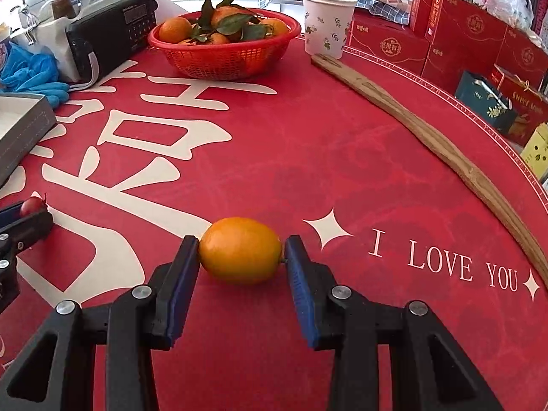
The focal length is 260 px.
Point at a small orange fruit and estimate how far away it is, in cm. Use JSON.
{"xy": [238, 249], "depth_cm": 10.3}
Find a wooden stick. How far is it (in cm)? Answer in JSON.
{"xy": [429, 136], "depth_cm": 18.4}
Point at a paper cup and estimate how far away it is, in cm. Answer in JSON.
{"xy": [328, 10], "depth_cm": 24.6}
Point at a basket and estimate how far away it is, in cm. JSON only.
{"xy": [243, 60], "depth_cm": 22.5}
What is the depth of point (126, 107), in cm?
23.5
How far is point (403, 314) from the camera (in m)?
0.062
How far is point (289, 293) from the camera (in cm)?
11.9
